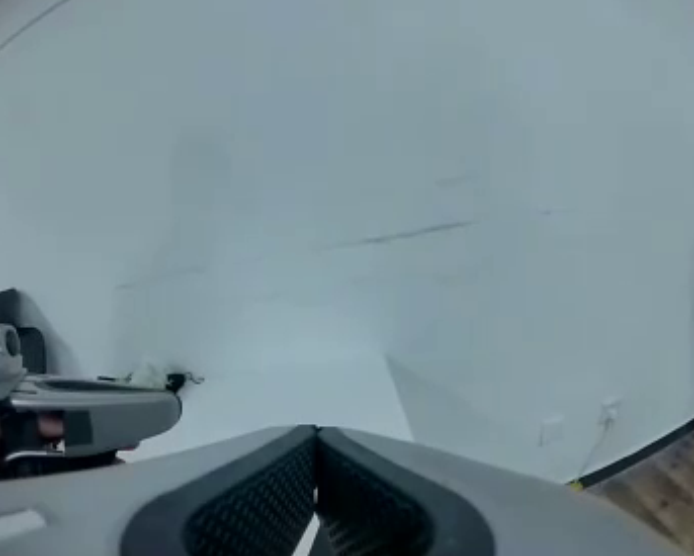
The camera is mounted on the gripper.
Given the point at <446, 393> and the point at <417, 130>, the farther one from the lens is the point at <446, 393>.
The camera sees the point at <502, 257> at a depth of 30.5 inches.
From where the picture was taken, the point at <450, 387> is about 32.6 inches away.
